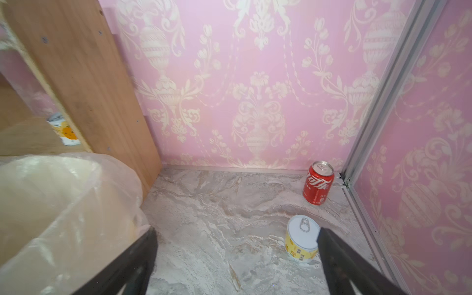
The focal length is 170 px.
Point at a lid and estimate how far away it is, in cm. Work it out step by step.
Location: (302, 228)
Opposite edges: (301, 247), (305, 215)
Apparent span = sqrt((305 - 301)^2 + (247 - 215)^2) = 32 px
Actual span: about 6.9 cm
Depth = focal length * actual span / apparent span = 170 * 6.9 / 32 = 36.7 cm
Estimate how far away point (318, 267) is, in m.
0.370
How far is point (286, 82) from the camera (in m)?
0.457
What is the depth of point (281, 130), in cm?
54.0
